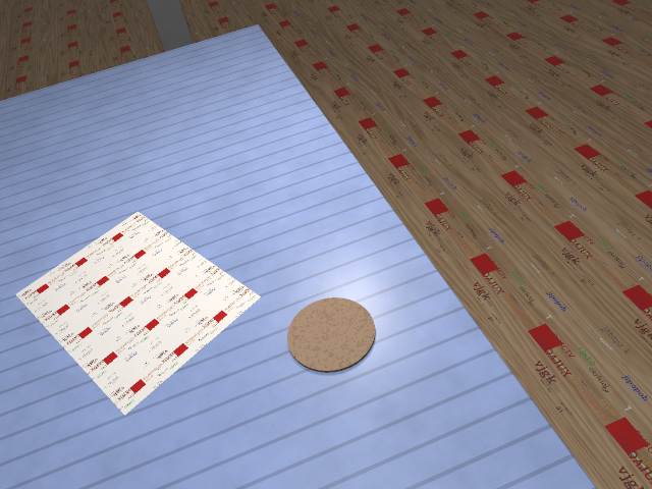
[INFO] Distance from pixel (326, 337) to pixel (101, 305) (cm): 32 cm
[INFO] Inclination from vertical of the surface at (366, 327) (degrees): 90 deg
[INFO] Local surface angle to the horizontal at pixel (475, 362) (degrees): 0 deg
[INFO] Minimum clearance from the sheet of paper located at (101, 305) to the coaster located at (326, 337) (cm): 6 cm
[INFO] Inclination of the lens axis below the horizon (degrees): 44 deg
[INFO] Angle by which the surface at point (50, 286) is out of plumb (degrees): 90 deg
